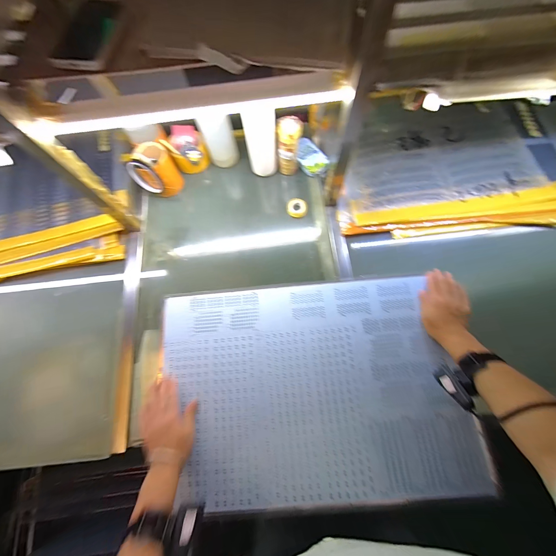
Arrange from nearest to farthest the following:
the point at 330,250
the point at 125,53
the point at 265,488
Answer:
the point at 125,53 → the point at 265,488 → the point at 330,250

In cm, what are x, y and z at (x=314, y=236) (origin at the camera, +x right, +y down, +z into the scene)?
(9.1, -10.4, 61.3)

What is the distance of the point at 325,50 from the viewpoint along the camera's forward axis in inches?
16.42

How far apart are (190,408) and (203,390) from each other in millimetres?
40

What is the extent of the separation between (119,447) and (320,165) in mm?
775

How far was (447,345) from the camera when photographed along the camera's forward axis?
0.48 meters

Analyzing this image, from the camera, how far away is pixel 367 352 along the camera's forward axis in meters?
0.52

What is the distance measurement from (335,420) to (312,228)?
43.1 centimetres

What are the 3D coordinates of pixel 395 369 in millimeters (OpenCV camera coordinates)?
(246, 192, 511)

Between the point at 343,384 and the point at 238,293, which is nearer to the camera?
the point at 343,384

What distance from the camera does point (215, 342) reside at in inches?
21.23

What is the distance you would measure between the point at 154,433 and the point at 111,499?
37.1cm

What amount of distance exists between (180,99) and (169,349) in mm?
533

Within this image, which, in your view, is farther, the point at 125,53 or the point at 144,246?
the point at 144,246

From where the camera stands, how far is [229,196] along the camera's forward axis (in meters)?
0.73

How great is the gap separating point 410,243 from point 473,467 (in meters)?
0.52

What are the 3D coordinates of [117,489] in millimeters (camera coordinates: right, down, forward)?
(-408, 537, 624)

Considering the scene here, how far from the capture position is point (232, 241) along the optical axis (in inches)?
24.75

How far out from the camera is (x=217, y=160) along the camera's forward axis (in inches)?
25.50

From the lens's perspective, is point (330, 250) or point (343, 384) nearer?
point (343, 384)

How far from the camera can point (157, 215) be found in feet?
2.16

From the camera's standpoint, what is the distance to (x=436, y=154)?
0.63m

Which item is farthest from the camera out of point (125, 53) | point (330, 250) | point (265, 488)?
point (330, 250)
